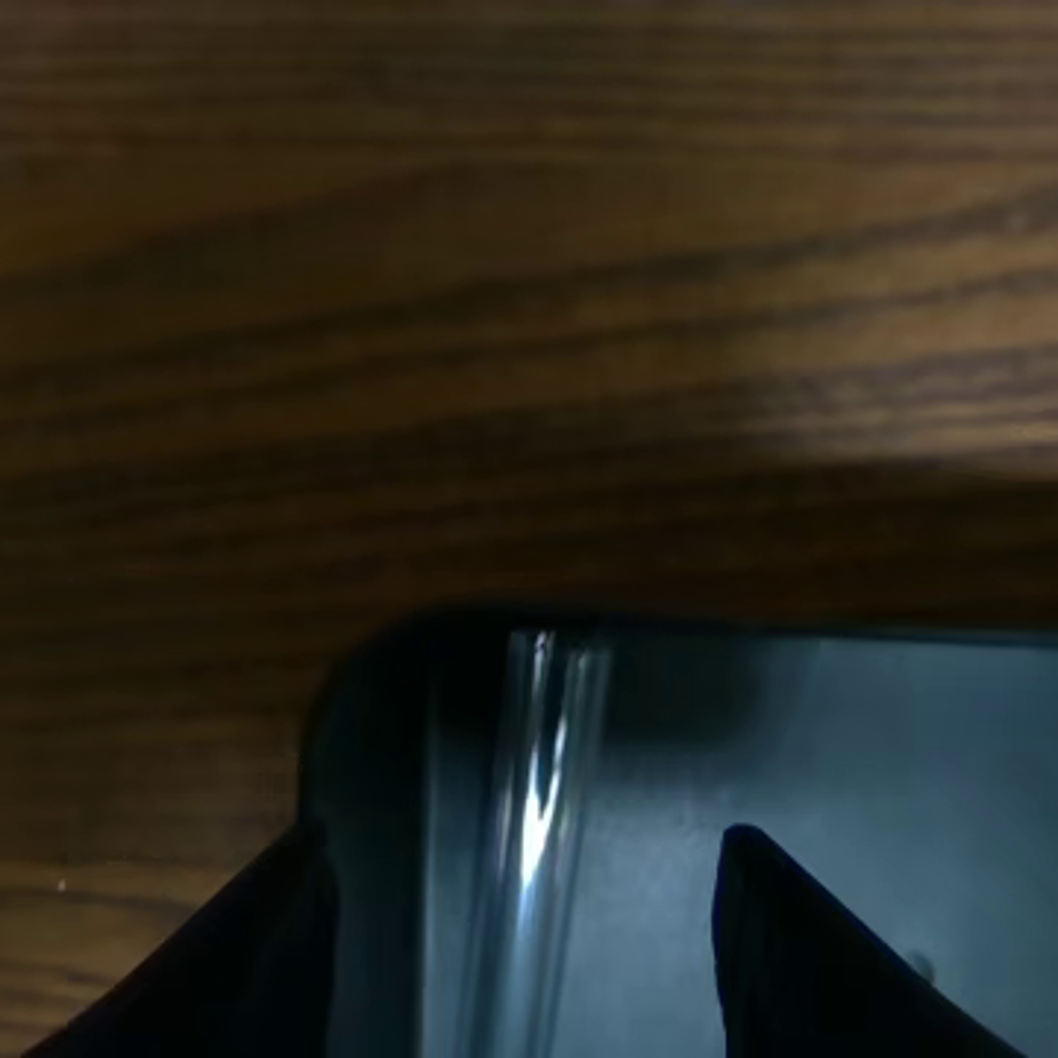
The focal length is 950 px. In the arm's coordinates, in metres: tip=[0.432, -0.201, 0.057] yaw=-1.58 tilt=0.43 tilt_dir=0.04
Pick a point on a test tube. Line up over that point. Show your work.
Test tube: at (539, 733)
Where the gripper would land: (535, 733)
Offset right in the picture ≈ 0.001 m
Offset up in the picture ≈ 0.000 m
Picture right, in the arm's axes = (cos(yaw), sin(yaw)) = (cos(-1.58), sin(-1.58)) = (-0.009, -1.000)
Picture up, in the arm's axes = (-sin(yaw), cos(yaw)) = (1.000, -0.009)
Move = offset right × picture right + offset up × picture up = 0.001 × (-0.009, -1.000) + 0.000 × (1.000, -0.009) = (0.000, -0.001) m
New position = tip + move = (0.432, -0.201) + (0.000, -0.001) = (0.432, -0.202) m
Distance to move = √(0.000² + (-0.001)²) = 0.001 m
Lined up before moving (within 0.02 m)? 0.001 < 0.02, so yes
